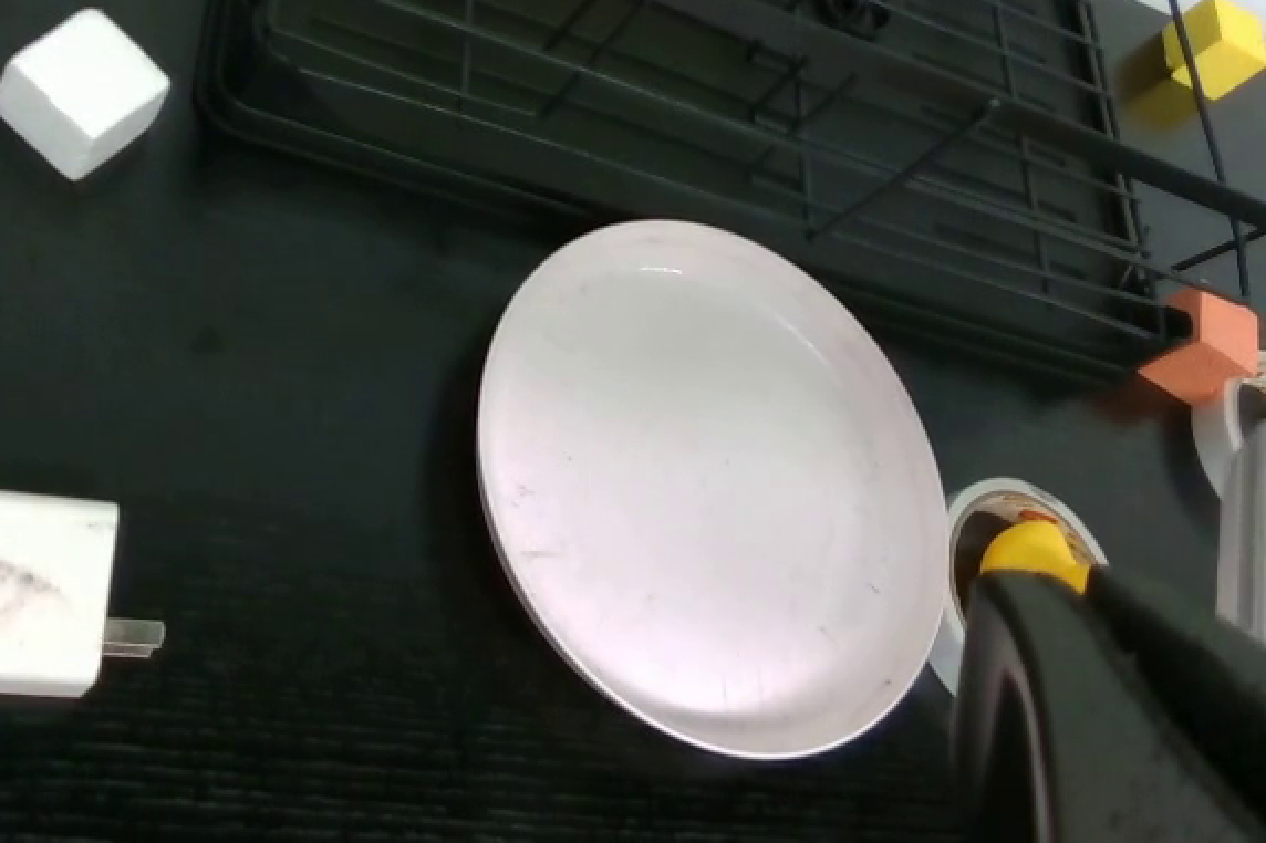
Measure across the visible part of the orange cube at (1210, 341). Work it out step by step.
True size ≈ 5.0 cm
Edge pixels: (1185, 401), (1227, 302)
Size in the image = √((1227 - 1185)² + (401 - 302)²) = 108 px
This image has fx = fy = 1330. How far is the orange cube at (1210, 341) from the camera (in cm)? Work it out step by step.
Depth = focal length × true size / size in the image = 1330 × 5.0 / 108 = 61.6 cm
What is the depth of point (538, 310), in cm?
47.8
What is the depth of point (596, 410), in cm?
47.8
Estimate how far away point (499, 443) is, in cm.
45.0
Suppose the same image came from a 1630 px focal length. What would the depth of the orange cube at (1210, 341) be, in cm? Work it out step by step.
Depth = focal length × true size / size in the image = 1630 × 5.0 / 108 = 75.5 cm
